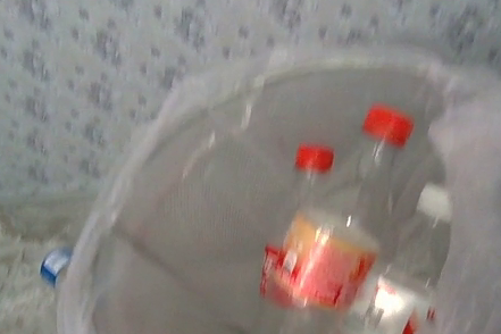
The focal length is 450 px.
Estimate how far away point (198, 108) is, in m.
0.28
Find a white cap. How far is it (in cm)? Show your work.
Position in the image: (434, 205)
Opposite edges: (432, 217), (442, 187)
Size in pixels = √((442 − 432)² + (217 − 187)²) = 32 px
Actual size ≈ 2.2 cm
Distance = focal length × actual size ÷ size in pixels = 450 × 2.2 ÷ 32 = 30.9 cm
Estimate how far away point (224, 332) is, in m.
0.35
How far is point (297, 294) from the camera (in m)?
0.29
